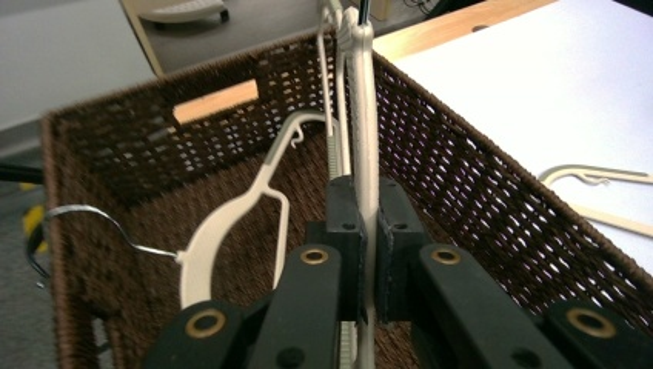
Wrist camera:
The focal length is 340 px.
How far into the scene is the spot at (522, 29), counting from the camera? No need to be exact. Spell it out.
fifty-five centimetres
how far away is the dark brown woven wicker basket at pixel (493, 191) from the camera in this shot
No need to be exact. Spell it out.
twenty-four centimetres
